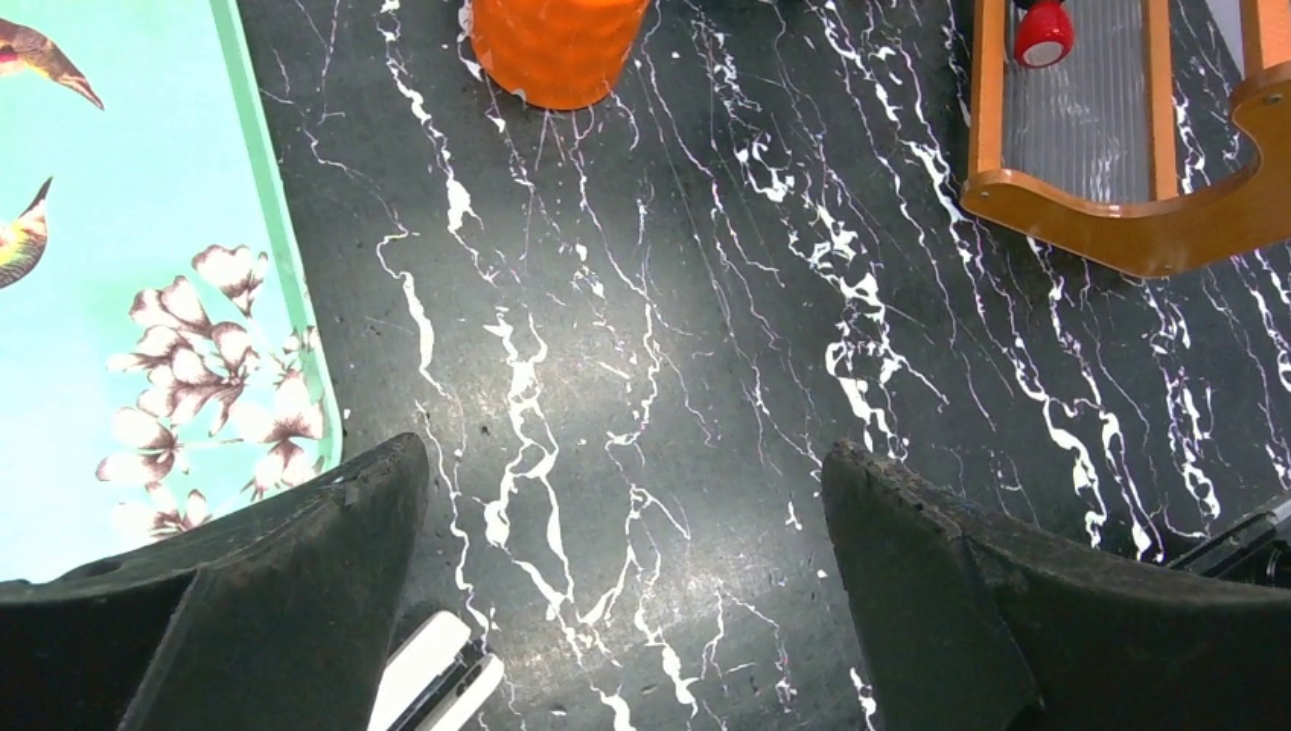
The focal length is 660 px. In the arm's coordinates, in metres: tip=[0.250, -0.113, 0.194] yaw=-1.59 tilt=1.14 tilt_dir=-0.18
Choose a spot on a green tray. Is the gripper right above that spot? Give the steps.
Green tray: at (168, 414)
Where the gripper would land: (505, 492)
Offset right in the picture ≈ -0.144 m
Offset up in the picture ≈ 0.028 m
Picture right, in the arm's axes = (cos(yaw), sin(yaw)) = (cos(-1.59), sin(-1.59)) = (-0.019, -1.000)
Picture up, in the arm's axes = (-sin(yaw), cos(yaw)) = (1.000, -0.019)
Move = offset right × picture right + offset up × picture up = -0.144 × (-0.019, -1.000) + 0.028 × (1.000, -0.019) = (0.031, 0.143) m
New position = tip + move = (0.250, -0.113) + (0.031, 0.143) = (0.281, 0.030) m
Distance to move = √(0.031² + 0.143²) = 0.146 m
Lined up (within 0.02 m)? 0.146 ≥ 0.02, so no
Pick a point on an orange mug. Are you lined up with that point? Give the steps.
Orange mug: at (553, 44)
Where the gripper would land: (505, 492)
Offset right in the picture ≈ 0.006 m
Offset up in the picture ≈ 0.211 m
Picture right, in the arm's axes = (cos(yaw), sin(yaw)) = (cos(-1.59), sin(-1.59)) = (-0.019, -1.000)
Picture up, in the arm's axes = (-sin(yaw), cos(yaw)) = (1.000, -0.019)
Move = offset right × picture right + offset up × picture up = 0.006 × (-0.019, -1.000) + 0.211 × (1.000, -0.019) = (0.211, -0.010) m
New position = tip + move = (0.250, -0.113) + (0.211, -0.010) = (0.461, -0.123) m
Distance to move = √(0.211² + (-0.010)²) = 0.211 m
Lined up (within 0.02 m)? 0.211 ≥ 0.02, so no
